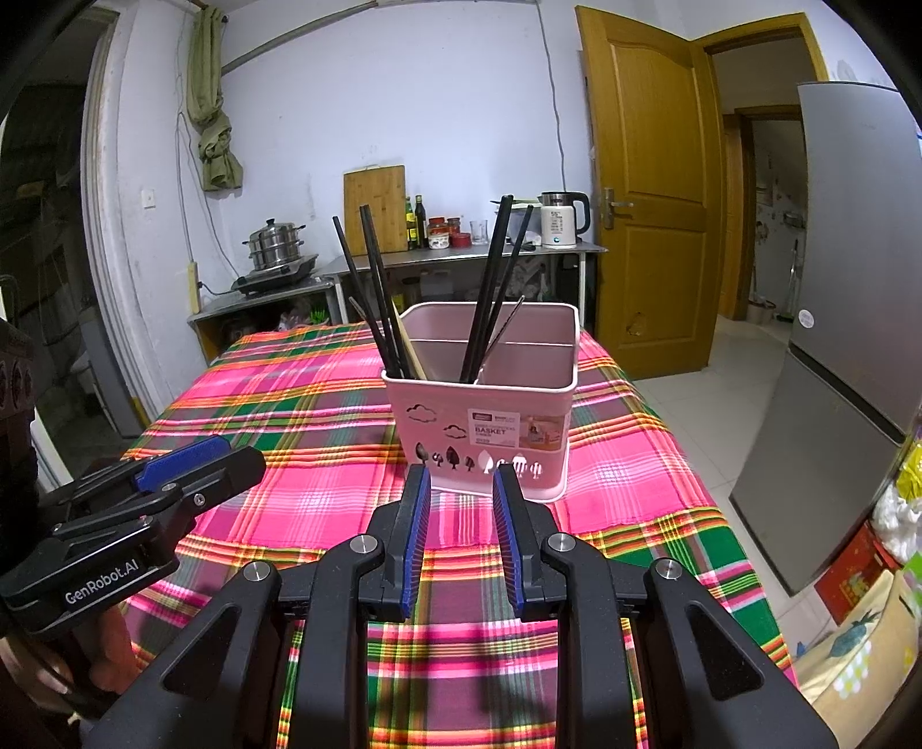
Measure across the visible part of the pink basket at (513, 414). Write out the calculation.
Physical size ≈ 13.7 cm
Edge pixels: (385, 385), (571, 404)
Size in pixels = √((571 − 385)² + (404 − 385)²) = 187 px
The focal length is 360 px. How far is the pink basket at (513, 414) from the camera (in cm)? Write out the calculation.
Depth = focal length × physical size ÷ size in pixels = 360 × 13.7 ÷ 187 = 26.4 cm
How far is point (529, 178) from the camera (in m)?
1.542
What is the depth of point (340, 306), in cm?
134.8
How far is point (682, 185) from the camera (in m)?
1.246
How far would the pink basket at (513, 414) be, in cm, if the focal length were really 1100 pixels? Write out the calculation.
Depth = focal length × physical size ÷ size in pixels = 1100 × 13.7 ÷ 187 = 80.6 cm
